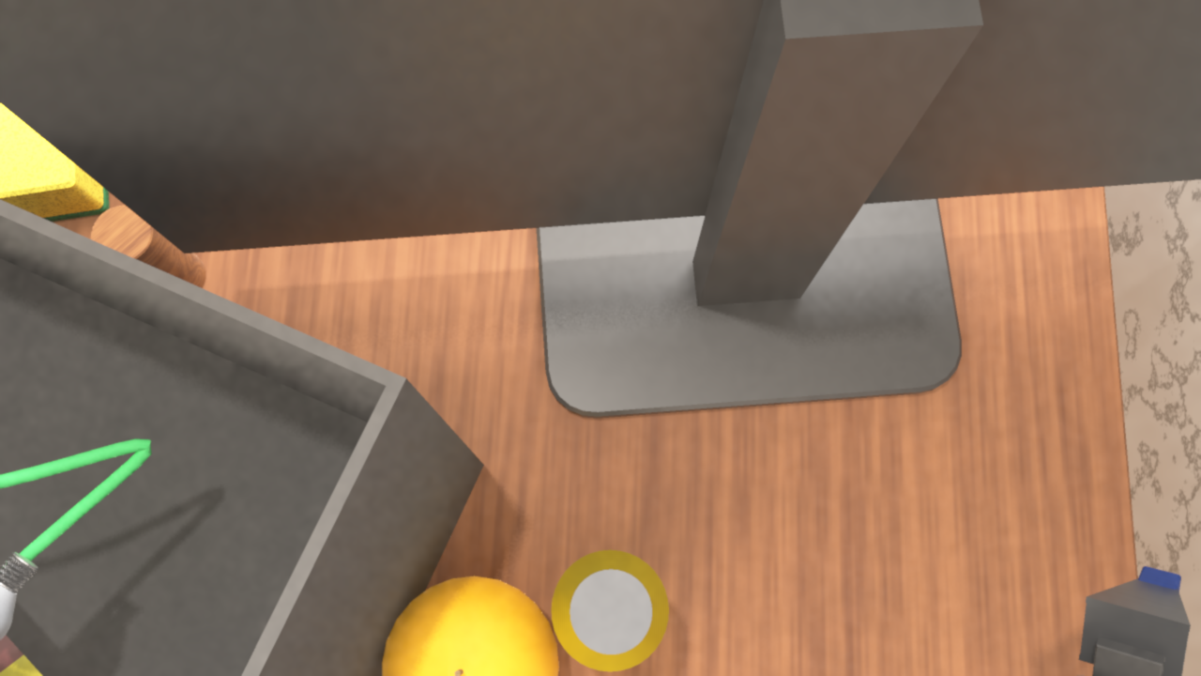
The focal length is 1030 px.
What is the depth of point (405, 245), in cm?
56.4
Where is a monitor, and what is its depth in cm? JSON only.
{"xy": [628, 145], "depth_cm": 40.6}
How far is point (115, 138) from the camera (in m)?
0.367
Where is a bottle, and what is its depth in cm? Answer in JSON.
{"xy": [610, 610], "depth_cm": 37.5}
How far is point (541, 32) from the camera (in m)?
0.320
